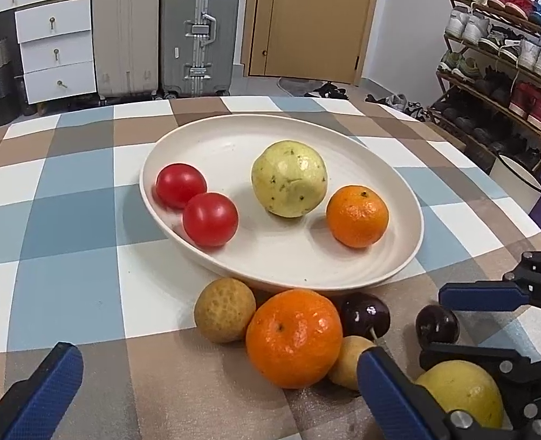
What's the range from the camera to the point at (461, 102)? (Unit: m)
Roughly 1.815 m.
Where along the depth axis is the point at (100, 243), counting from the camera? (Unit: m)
Roughly 0.234 m.
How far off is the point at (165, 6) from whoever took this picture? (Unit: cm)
Roughly 142.7 cm.
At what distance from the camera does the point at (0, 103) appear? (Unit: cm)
Roughly 135.6 cm.
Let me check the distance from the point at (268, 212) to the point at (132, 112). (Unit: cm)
Roughly 27.3 cm.
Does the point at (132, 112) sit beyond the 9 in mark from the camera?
Yes.
